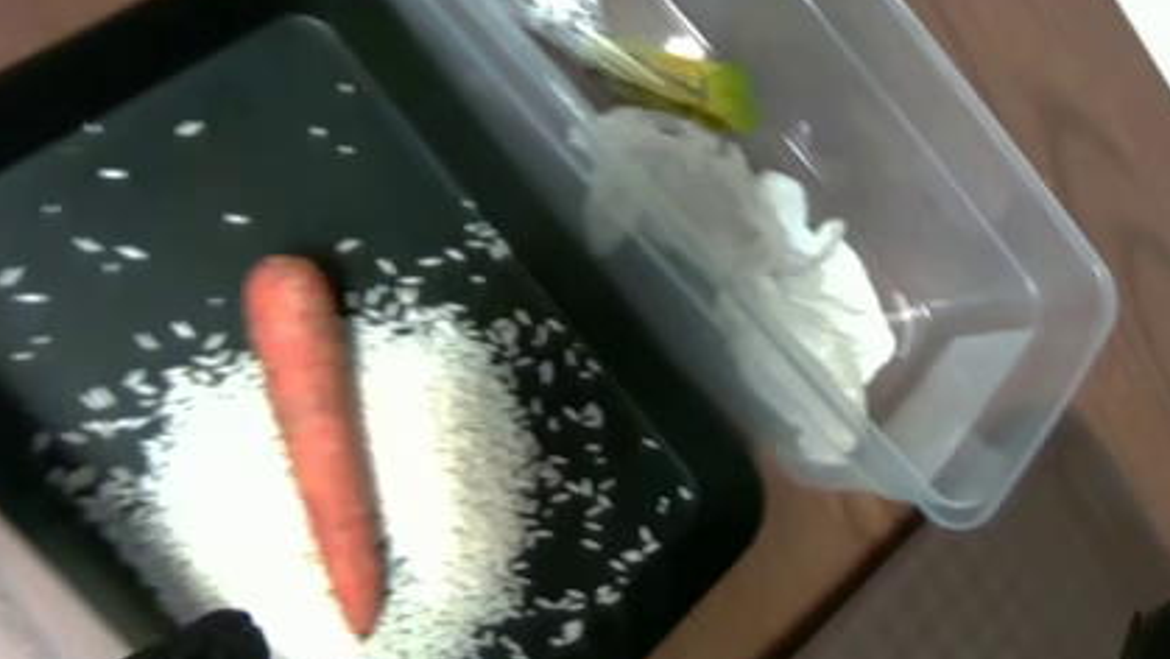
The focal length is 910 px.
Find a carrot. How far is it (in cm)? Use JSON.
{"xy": [291, 316], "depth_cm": 29.5}
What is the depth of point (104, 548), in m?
0.29
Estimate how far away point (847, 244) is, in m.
0.40
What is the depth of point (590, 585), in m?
0.35
